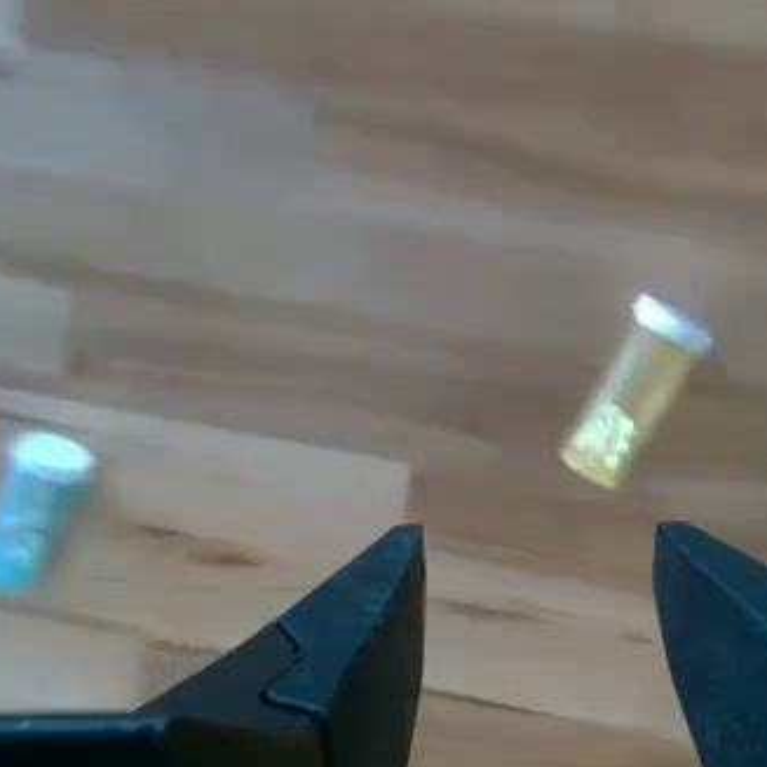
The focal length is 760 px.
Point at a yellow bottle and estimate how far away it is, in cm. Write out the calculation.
Location: (669, 341)
Opposite edges: (576, 471), (681, 313)
Span in pixels = √((681 - 576)² + (471 - 313)²) = 190 px
Real span ≈ 7.0 cm
Depth = focal length · real span / span in pixels = 760 · 7.0 / 190 = 28.0 cm
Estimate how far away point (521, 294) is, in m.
0.283
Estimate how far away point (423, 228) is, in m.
0.284
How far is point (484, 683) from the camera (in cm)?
30.3
